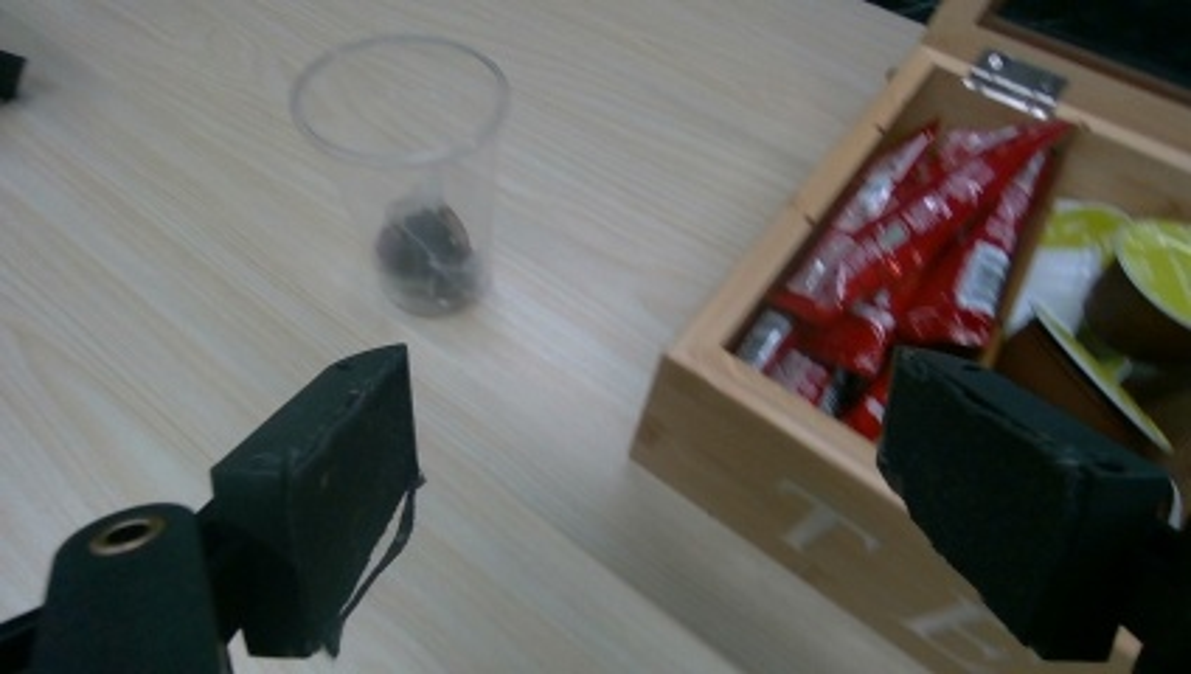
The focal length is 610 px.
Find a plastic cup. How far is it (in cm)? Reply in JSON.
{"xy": [400, 99], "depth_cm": 23.6}
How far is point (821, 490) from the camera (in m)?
0.173
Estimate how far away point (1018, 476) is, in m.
0.069
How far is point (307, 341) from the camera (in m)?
0.254
